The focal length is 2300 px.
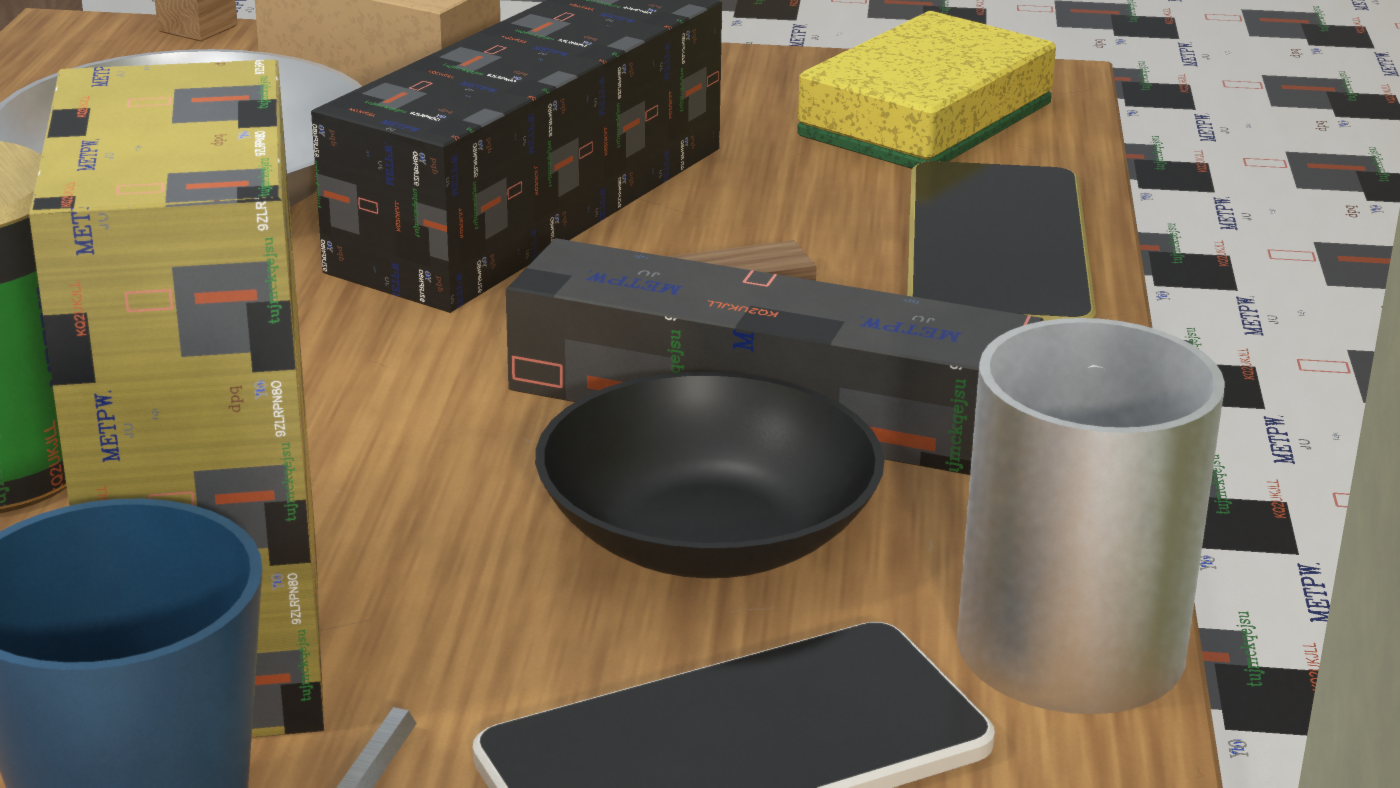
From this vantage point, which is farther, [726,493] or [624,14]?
[624,14]

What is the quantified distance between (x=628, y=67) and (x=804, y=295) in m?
0.189

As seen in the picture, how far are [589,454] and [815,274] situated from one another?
181 millimetres

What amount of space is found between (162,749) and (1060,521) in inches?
10.17

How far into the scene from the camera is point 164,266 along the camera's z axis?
0.596 m

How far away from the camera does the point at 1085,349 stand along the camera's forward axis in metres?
0.706

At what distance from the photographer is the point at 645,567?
73.9 centimetres

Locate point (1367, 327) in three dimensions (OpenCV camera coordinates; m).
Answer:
(0.677, -0.067, 2.331)

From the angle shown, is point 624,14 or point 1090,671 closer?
point 1090,671

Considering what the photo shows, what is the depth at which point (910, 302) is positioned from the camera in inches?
32.80

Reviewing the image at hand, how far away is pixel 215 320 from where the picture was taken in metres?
0.606

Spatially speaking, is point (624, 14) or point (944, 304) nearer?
point (944, 304)

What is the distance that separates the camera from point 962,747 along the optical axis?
0.661 m

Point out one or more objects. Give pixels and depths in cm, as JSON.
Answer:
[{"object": "sponge", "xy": [925, 89], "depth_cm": 105.2}, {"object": "phone", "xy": [755, 724], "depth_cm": 66.8}]

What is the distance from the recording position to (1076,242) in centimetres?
96.4

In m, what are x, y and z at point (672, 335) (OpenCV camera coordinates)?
(-0.010, -0.021, 0.825)

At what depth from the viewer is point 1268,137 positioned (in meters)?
2.773

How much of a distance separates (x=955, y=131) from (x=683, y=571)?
0.391 meters
